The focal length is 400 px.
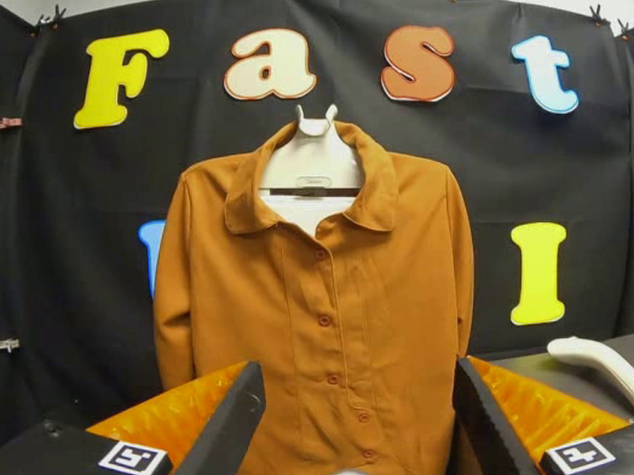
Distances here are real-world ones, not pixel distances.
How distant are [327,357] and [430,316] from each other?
0.482ft

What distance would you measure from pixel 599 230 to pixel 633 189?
20.2 centimetres

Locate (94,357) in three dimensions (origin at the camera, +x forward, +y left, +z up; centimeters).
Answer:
(98.3, 65.5, -41.4)

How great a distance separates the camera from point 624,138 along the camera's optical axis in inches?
35.33

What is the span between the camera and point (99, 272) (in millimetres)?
973

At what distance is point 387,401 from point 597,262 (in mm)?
841

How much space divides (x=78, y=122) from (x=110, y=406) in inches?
37.94

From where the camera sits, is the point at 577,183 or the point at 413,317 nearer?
the point at 413,317

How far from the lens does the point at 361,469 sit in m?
0.462

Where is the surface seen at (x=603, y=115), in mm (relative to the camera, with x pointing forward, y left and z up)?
(895, -842, 399)

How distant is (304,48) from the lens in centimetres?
93.5

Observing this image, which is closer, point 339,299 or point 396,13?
point 339,299

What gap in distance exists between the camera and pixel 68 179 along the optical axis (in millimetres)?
965

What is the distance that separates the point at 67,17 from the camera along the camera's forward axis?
96.0 cm

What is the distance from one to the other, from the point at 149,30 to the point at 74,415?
4.597 feet

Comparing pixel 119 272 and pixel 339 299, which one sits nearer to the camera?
pixel 339 299

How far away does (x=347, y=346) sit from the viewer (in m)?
0.496

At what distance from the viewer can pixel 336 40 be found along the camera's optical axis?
3.065 ft

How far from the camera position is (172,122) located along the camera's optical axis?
96.2 centimetres

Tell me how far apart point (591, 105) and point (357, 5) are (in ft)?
2.520

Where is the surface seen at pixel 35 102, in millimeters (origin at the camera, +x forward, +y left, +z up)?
(961, 923, 454)
